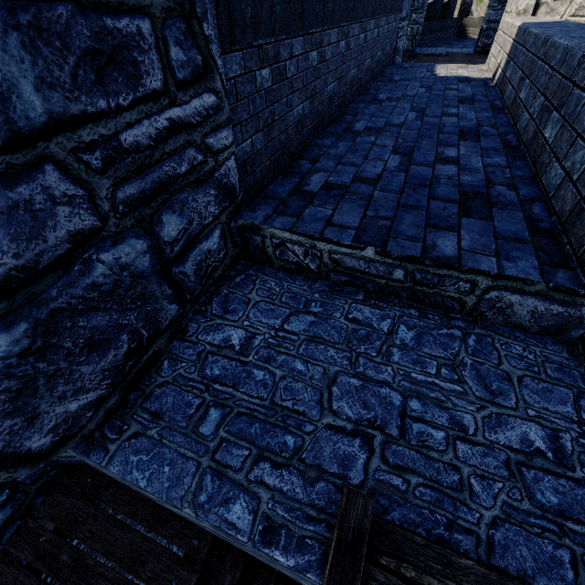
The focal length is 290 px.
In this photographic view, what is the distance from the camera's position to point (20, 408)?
1.31 meters

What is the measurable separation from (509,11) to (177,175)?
38.0 feet

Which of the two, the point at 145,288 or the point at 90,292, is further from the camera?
the point at 145,288

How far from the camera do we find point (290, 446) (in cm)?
171

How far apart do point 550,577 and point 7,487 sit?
173 inches

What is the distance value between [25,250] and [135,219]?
553 millimetres

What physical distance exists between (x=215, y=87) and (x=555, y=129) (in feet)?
10.9

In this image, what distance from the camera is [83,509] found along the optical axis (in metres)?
2.99

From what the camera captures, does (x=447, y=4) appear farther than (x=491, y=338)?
Yes

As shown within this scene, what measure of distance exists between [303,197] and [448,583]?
2833 mm

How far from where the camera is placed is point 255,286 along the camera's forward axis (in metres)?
2.66

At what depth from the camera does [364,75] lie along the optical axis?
6.03 meters

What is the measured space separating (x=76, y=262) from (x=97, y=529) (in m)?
3.02

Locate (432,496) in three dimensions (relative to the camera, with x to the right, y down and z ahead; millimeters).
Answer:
(731, 1064, 1523)

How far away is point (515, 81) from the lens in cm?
484

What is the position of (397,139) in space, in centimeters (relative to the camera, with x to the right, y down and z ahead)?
(148, -216, 413)

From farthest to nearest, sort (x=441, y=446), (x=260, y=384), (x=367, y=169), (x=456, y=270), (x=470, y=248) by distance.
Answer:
(x=367, y=169)
(x=470, y=248)
(x=456, y=270)
(x=260, y=384)
(x=441, y=446)

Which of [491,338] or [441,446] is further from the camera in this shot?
[491,338]

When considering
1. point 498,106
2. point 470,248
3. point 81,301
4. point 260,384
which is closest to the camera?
point 81,301

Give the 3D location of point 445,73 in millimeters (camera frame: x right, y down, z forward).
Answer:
(4040, -5777, 7719)

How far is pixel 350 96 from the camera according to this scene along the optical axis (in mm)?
5430

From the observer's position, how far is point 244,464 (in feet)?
5.41

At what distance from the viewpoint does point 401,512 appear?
1.48 metres
